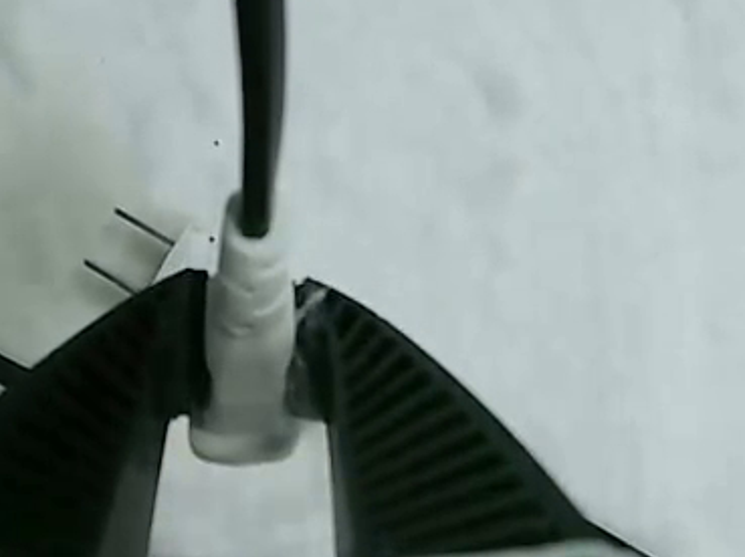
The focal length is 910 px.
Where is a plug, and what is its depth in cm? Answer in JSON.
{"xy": [239, 388], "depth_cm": 12.4}
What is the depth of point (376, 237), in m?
0.196
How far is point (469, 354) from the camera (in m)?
0.193
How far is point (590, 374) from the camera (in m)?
0.191
